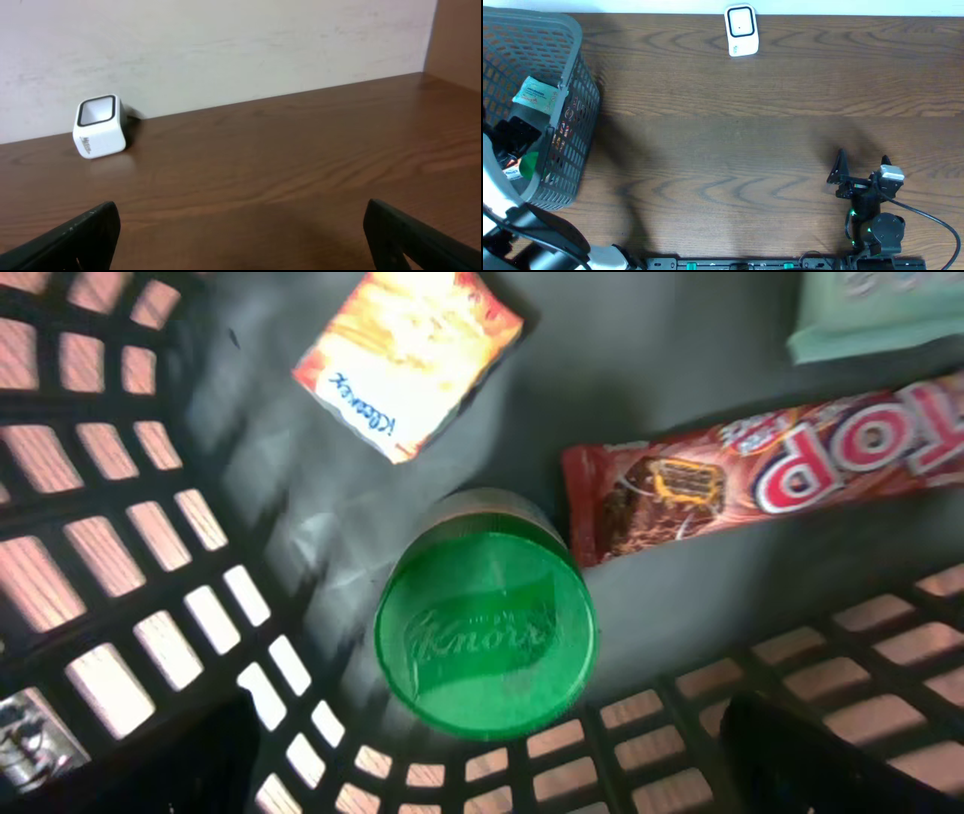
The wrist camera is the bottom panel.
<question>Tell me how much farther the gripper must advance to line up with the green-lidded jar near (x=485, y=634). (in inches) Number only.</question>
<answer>1.8</answer>
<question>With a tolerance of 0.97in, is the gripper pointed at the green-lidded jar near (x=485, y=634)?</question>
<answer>yes</answer>
